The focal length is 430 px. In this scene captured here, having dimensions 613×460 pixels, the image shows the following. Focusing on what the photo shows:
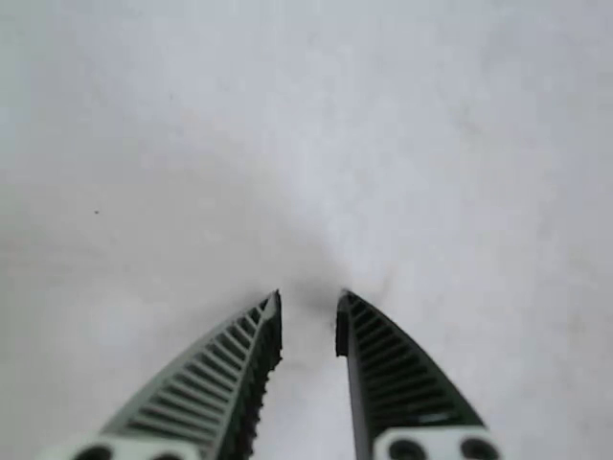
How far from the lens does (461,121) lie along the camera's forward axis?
0.393ft

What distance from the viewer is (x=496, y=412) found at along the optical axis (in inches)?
5.25

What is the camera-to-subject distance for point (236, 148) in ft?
0.405

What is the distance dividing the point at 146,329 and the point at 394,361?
0.259ft

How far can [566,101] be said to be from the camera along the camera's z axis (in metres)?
0.118

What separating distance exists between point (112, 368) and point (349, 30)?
123 millimetres

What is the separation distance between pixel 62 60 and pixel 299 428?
129mm

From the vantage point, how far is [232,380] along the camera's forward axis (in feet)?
0.304

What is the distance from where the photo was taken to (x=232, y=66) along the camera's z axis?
0.120 m

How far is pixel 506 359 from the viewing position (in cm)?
13.1

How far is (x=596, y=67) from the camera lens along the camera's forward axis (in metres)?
0.116

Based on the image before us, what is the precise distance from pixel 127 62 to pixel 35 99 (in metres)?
0.029

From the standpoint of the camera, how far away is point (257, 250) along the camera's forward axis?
12.8 centimetres

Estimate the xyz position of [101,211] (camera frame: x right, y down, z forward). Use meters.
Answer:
(-0.060, -0.006, 0.128)

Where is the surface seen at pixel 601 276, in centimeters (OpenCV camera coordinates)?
(8.5, 1.3, 12.5)

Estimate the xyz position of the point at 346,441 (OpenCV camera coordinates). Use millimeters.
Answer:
(13, 67, 138)

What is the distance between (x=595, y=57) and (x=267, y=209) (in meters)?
0.098

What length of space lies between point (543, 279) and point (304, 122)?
83mm
